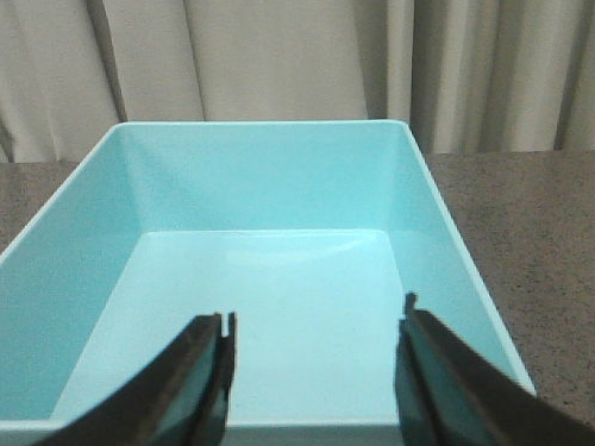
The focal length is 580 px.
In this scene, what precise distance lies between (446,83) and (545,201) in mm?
184

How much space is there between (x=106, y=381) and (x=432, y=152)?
0.48m

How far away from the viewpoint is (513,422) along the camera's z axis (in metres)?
0.08

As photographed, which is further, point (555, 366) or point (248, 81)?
point (248, 81)

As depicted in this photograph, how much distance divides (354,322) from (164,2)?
378 mm

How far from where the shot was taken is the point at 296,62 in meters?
0.63

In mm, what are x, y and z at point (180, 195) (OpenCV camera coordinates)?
(-101, -24, 503)

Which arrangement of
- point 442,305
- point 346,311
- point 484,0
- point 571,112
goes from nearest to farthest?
point 442,305 < point 346,311 < point 484,0 < point 571,112

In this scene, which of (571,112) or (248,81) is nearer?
(248,81)

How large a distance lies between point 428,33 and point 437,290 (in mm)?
404

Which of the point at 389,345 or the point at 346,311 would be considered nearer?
the point at 389,345

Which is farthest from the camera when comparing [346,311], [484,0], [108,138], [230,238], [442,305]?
[484,0]

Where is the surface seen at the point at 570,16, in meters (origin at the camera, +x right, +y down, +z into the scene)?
(0.295, -0.224, 0.627)

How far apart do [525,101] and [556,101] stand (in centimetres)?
3.5

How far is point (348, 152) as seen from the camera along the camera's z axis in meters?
0.48

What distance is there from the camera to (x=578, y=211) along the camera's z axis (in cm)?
54.6

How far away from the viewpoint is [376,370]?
1.200 feet

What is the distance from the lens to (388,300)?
16.83 inches

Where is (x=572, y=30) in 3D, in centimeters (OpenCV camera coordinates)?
(30.3, -21.2, 63.9)

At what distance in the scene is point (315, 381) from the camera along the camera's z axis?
35.9 centimetres

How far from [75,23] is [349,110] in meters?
0.30

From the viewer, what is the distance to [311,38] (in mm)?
613

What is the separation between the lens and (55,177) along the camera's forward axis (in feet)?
2.07
